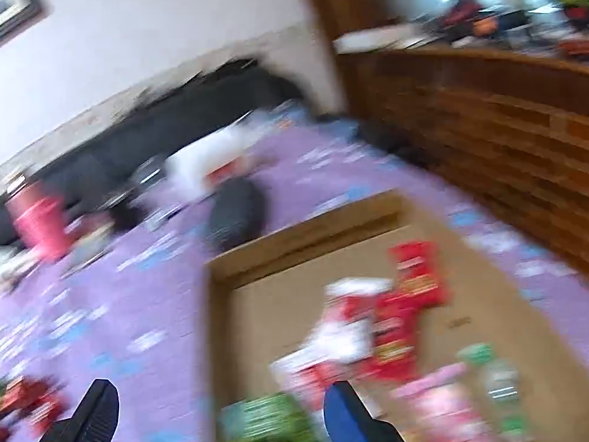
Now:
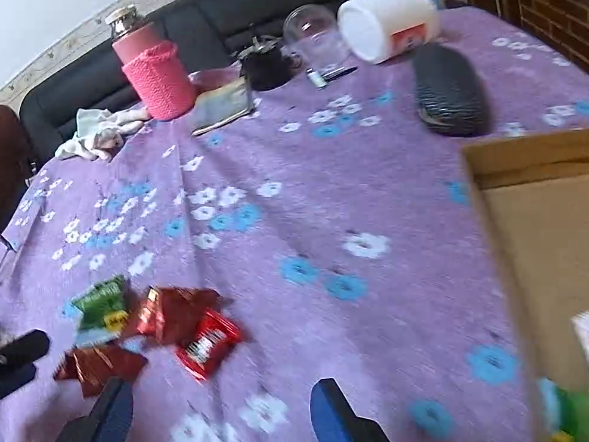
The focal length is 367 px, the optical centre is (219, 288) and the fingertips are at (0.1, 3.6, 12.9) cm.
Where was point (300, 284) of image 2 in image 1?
[102, 369]
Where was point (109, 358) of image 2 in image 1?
out of view
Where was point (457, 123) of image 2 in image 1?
[225, 243]
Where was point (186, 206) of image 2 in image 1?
[48, 328]
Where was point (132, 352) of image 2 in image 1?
[5, 424]
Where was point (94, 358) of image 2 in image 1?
out of view
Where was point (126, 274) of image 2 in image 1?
[7, 376]
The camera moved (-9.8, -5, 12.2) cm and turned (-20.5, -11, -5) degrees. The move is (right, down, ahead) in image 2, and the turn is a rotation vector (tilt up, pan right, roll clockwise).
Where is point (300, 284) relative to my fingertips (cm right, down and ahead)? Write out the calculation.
Same point in image 1: (102, 369)
Lens distortion: too large to triangulate
Depth ≈ 22.8 cm
Right of the camera = (x − centre x) × depth / focal length = (300 − 219) × 22.8 / 367 = 5.0 cm
Down from the camera = (y − centre y) × depth / focal length = (284 − 288) × 22.8 / 367 = -0.2 cm
From the fingertips = (right, down, depth) − fingertips = (5.0, -0.2, 22.8) − (0.1, 3.6, 12.9) = (4.9, -3.8, 9.9) cm
If I closed now, would that point be between the fingertips? no
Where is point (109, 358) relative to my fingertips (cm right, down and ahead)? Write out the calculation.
Same point in image 1: out of view, so can't triangulate
Depth ≈ 24.9 cm
Right of the camera ≈ -7.8 cm
Down from the camera ≈ 5.0 cm
From the fingertips = (right, down, depth) − fingertips = (-7.8, 5.0, 24.9) − (0.1, 3.6, 12.9) = (-7.9, 1.4, 12.0) cm
If I closed now, would that point be between the fingertips? no
